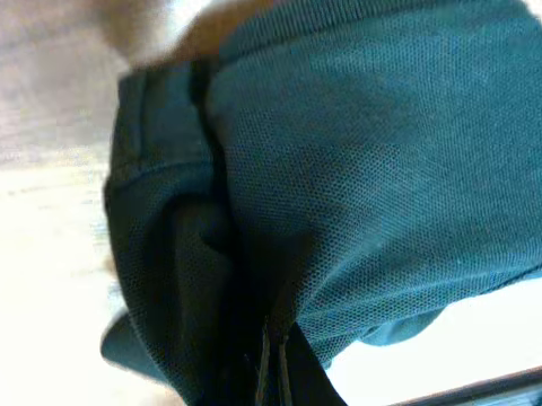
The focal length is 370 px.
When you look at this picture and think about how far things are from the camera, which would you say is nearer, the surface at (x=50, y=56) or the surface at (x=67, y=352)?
The surface at (x=50, y=56)
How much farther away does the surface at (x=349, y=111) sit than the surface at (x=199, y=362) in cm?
2.6 cm
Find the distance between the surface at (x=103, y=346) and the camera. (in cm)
24.7 cm
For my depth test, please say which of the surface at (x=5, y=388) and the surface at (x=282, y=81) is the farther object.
The surface at (x=5, y=388)
